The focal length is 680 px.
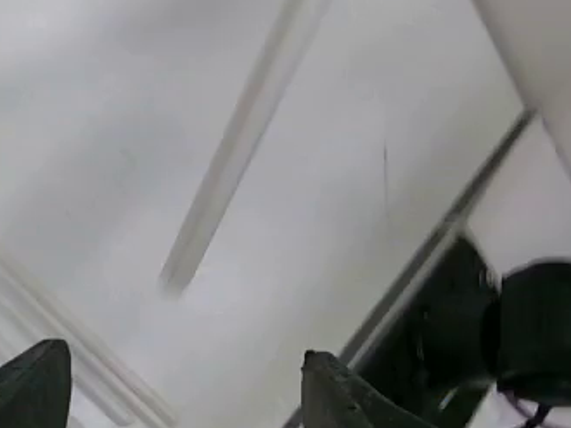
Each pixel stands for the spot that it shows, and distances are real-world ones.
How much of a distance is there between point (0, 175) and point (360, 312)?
269 mm

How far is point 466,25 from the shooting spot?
668 mm

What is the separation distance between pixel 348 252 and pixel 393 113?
0.133 metres

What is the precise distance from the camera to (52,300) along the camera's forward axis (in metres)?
0.342

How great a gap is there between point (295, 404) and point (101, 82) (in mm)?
233

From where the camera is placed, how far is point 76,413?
337 mm

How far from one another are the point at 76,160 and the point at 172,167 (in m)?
0.063

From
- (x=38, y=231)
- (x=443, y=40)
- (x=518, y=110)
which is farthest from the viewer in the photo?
(x=518, y=110)

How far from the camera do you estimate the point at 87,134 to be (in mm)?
377

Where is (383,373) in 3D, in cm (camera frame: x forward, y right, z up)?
(48.2, 6.8, -11.3)

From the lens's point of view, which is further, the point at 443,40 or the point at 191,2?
the point at 443,40

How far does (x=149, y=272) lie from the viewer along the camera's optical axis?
0.385 m

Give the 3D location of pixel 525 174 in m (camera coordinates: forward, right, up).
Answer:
(0.672, 0.223, 0.035)

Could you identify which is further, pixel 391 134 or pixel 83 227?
pixel 391 134

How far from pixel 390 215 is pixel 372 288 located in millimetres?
63

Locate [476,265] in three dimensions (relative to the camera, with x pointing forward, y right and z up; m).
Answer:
(0.580, 0.156, -0.044)

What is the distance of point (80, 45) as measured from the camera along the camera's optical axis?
387 millimetres

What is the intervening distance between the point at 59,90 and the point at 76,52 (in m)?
0.027

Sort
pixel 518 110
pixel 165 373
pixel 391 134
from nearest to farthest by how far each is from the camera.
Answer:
1. pixel 165 373
2. pixel 391 134
3. pixel 518 110

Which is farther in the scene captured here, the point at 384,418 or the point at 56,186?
the point at 56,186

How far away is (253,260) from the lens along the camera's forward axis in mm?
439

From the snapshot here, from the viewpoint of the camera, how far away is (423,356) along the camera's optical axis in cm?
50.2

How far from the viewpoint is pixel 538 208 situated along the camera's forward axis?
26.65 inches
